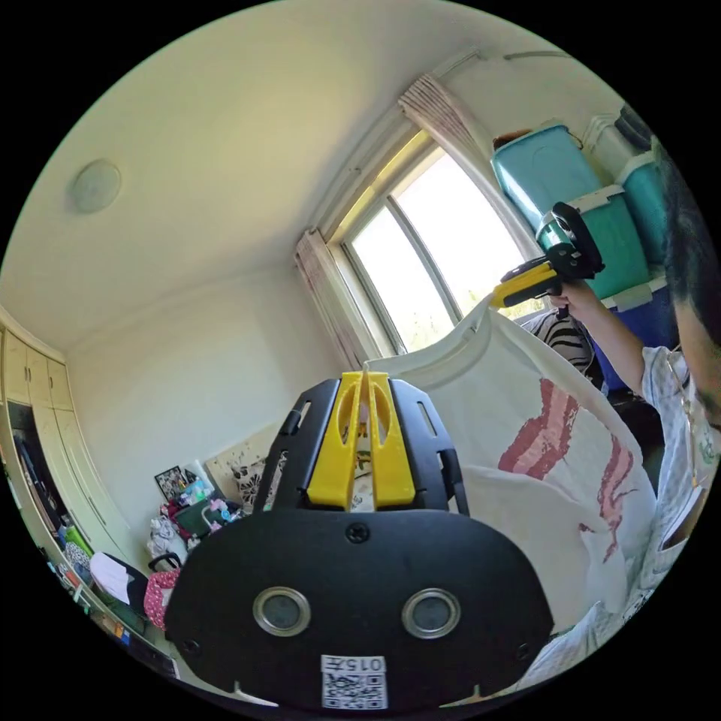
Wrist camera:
The real-world distance between the point at 404,324 and the point at 296,339 is approximately 1.5 meters.
The real-world distance between the point at 188,310 and the point at 324,281 is approximately 2.0 meters.
The real-world distance between the point at 365,195 and the point at 271,398 is approximately 2.7 meters.
